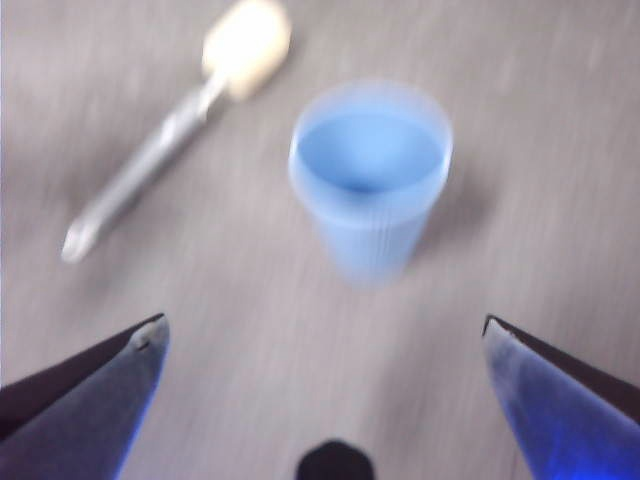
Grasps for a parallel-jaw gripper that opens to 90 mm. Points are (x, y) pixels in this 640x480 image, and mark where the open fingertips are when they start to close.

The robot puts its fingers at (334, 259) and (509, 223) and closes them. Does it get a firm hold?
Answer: No

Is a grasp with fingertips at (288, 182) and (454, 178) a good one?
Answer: Yes

